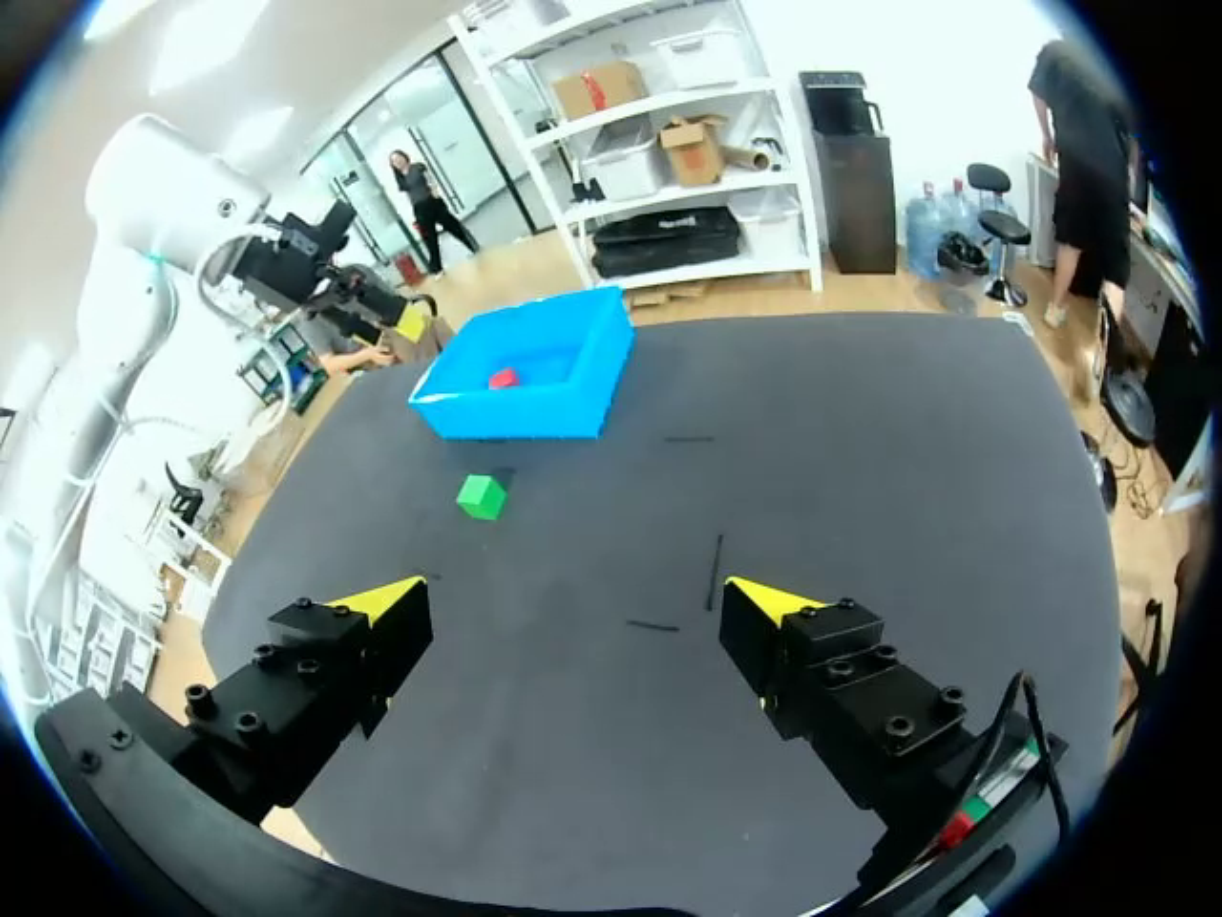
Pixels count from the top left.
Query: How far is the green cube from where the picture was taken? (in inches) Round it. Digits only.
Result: 14
